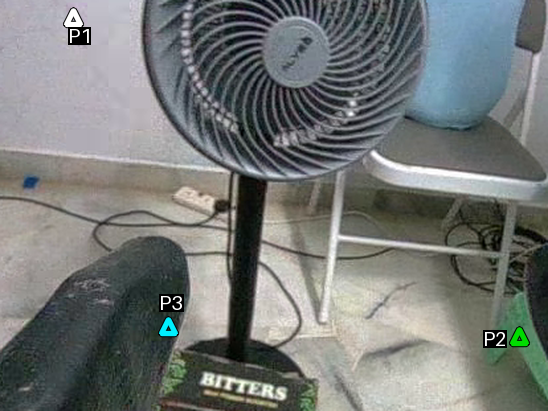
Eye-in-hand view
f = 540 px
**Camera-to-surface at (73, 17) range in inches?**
47.1

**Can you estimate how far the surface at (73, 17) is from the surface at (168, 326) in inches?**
48.9

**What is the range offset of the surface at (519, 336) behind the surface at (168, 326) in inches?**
36.5

